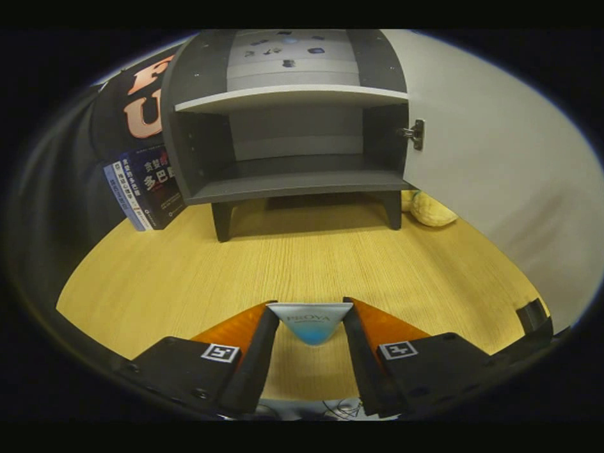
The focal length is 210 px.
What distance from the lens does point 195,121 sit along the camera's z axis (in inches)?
13.71

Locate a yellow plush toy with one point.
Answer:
(431, 209)

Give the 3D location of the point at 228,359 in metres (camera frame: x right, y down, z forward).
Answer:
(-0.032, 0.063, 0.066)

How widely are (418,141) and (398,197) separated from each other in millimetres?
142

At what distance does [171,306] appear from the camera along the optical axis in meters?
0.268

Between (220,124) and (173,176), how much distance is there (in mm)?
242

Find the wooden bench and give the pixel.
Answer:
(304, 263)

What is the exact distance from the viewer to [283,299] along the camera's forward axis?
0.903 ft

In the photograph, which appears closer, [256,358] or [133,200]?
[256,358]

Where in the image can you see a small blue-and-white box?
[312,322]

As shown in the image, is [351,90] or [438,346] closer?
[438,346]

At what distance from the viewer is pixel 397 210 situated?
383mm

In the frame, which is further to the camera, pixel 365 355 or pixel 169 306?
pixel 169 306

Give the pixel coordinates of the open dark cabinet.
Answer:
(288, 135)

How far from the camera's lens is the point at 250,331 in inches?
4.09

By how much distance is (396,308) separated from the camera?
240 mm

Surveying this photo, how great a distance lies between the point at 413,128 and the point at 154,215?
2.107ft

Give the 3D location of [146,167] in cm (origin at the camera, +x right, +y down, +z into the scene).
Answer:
(-42.2, -18.8, 43.0)

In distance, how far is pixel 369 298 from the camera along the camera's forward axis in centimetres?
26.1

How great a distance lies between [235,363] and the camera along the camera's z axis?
6.7cm

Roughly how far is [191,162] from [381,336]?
1.403 feet
